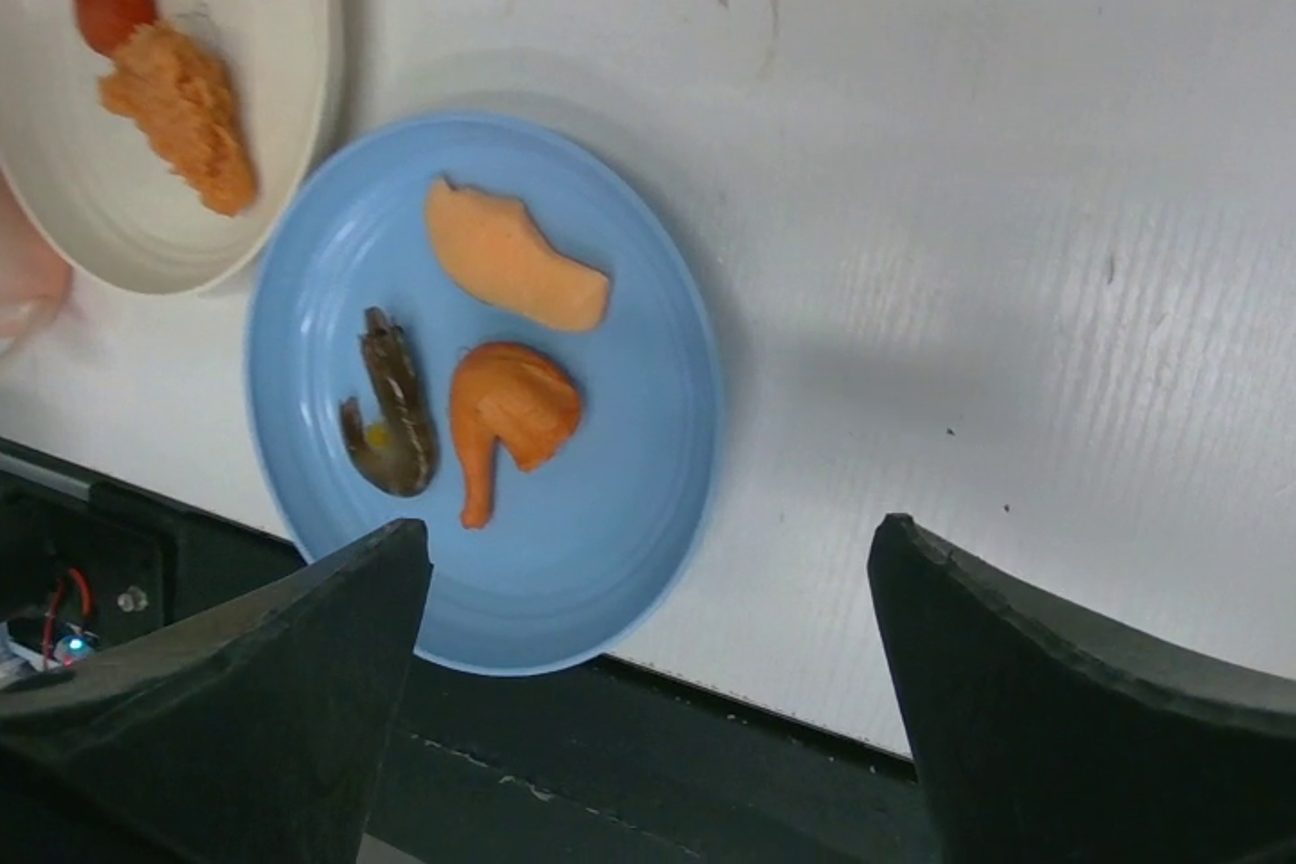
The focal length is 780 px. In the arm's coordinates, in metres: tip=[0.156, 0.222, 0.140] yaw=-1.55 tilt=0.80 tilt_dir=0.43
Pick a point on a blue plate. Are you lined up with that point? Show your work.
Blue plate: pixel (557, 576)
Spot straight below the gripper: (793, 439)
Gap right in the image ≈ -0.088 m
Gap up in the image ≈ -0.057 m
Image right, in the arm's axes = (cos(yaw), sin(yaw)) = (cos(-1.55), sin(-1.55)) = (0.021, -1.000)
Image up, in the arm's axes = (-sin(yaw), cos(yaw)) = (1.000, 0.021)
Move = gap right × image right + gap up × image up = -0.088 × (0.021, -1.000) + (-0.057) × (1.000, 0.021) = (-0.059, 0.087) m
New position = tip + move = (0.156, 0.222) + (-0.059, 0.087) = (0.097, 0.309) m
Length of the move = √((-0.059)² + 0.087²) = 0.105 m
Lined up (within 0.02 m)? 0.105 ≥ 0.02, so no
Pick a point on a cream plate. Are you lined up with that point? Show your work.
Cream plate: pixel (117, 211)
Spot straight below the gripper: (793, 439)
Gap right in the image ≈ -0.307 m
Gap up in the image ≈ 0.089 m
Image right, in the arm's axes = (cos(yaw), sin(yaw)) = (cos(-1.55), sin(-1.55)) = (0.021, -1.000)
Image up, in the arm's axes = (-sin(yaw), cos(yaw)) = (1.000, 0.021)
Move = gap right × image right + gap up × image up = -0.307 × (0.021, -1.000) + 0.089 × (1.000, 0.021) = (0.083, 0.309) m
New position = tip + move = (0.156, 0.222) + (0.083, 0.309) = (0.239, 0.531) m
Length of the move = √(0.083² + 0.309²) = 0.320 m
Lined up (within 0.02 m)? 0.320 ≥ 0.02, so no
